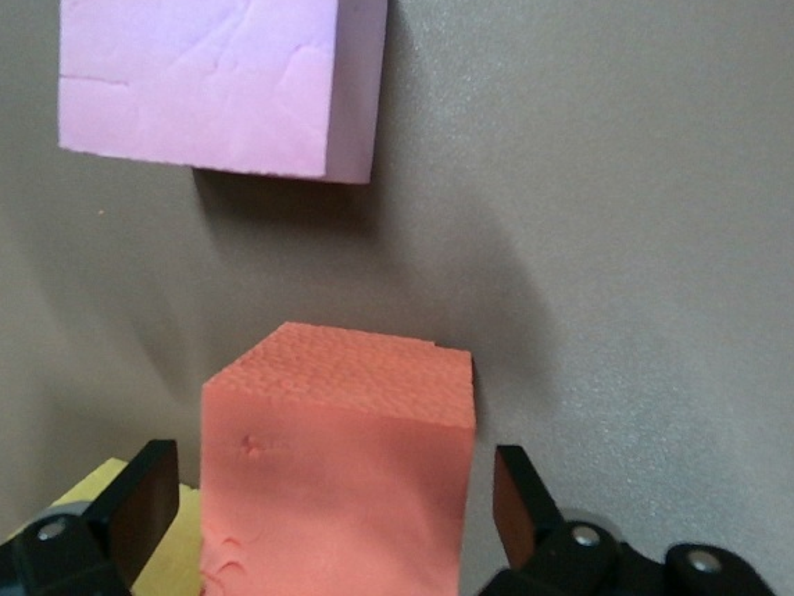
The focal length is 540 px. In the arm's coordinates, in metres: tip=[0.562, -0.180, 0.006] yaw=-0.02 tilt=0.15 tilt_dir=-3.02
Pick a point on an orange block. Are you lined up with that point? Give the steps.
Orange block: pixel (338, 466)
Where the gripper would land: (337, 472)
Error right in the picture ≈ 0.011 m
Error up in the picture ≈ 0.025 m
Picture right, in the arm's axes = (cos(yaw), sin(yaw)) = (cos(-0.02), sin(-0.02)) = (1.000, -0.020)
Picture up, in the arm's axes = (-sin(yaw), cos(yaw)) = (0.020, 1.000)
Move = error right · picture right + error up · picture up = 0.011 · (1.000, -0.020) + 0.025 · (0.020, 1.000) = (0.011, 0.025) m
Target = tip + move = (0.562, -0.180) + (0.011, 0.025) = (0.573, -0.155) m
Distance to move = √(0.011² + 0.025²) = 0.027 m
Lined up (within 0.02 m)? 0.027 ≥ 0.02, so no
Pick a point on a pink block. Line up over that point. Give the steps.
Pink block: pixel (214, 49)
Where the gripper would land: (337, 472)
Error right in the picture ≈ -0.011 m
Error up in the picture ≈ 0.112 m
Picture right, in the arm's axes = (cos(yaw), sin(yaw)) = (cos(-0.02), sin(-0.02)) = (1.000, -0.020)
Picture up, in the arm's axes = (-sin(yaw), cos(yaw)) = (0.020, 1.000)
Move = error right · picture right + error up · picture up = -0.011 · (1.000, -0.020) + 0.112 · (0.020, 1.000) = (-0.009, 0.112) m
Target = tip + move = (0.562, -0.180) + (-0.009, 0.112) = (0.553, -0.068) m
Distance to move = √((-0.009)² + 0.112²) = 0.112 m
Lined up already (within 0.02 m)? 0.112 ≥ 0.02, so no
